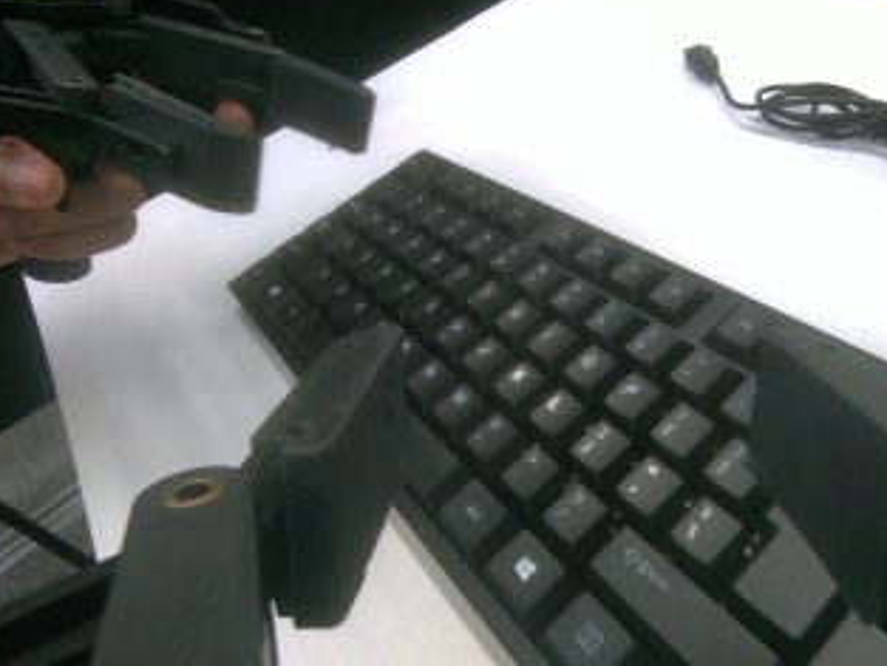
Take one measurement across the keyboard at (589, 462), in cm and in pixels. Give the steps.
Actual span: about 12.6 cm
Edge pixels: (449, 571), (781, 315)
Span in pixels = sqrt((781 - 449)^2 + (571 - 315)^2) = 419 px
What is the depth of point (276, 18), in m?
0.50
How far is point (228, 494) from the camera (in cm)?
6.3
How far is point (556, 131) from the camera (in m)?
0.36
